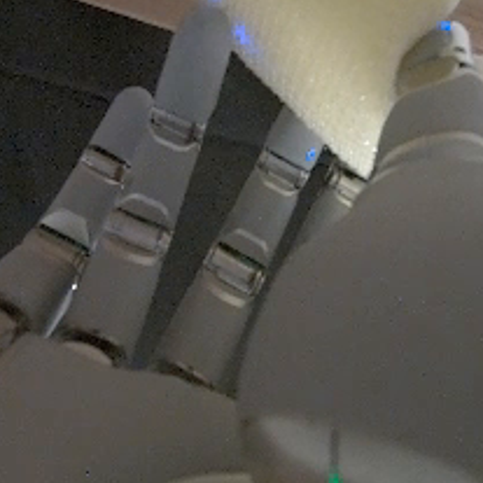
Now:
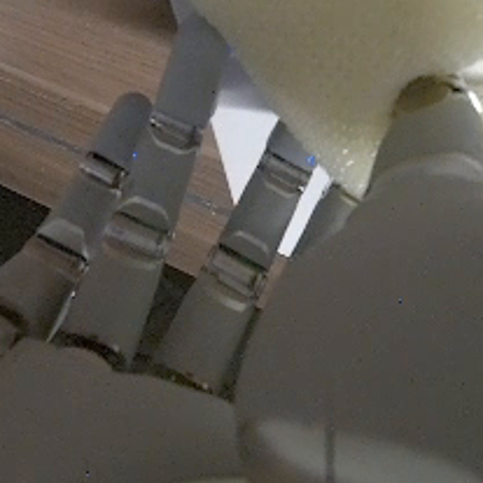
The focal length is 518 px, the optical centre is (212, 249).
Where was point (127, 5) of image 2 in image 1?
out of view
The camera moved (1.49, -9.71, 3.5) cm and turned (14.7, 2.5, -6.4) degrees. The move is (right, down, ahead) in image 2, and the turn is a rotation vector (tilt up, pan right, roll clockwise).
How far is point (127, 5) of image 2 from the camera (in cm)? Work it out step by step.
Same point in image 1: out of view, so can't triangulate
Depth ≈ 13.8 cm
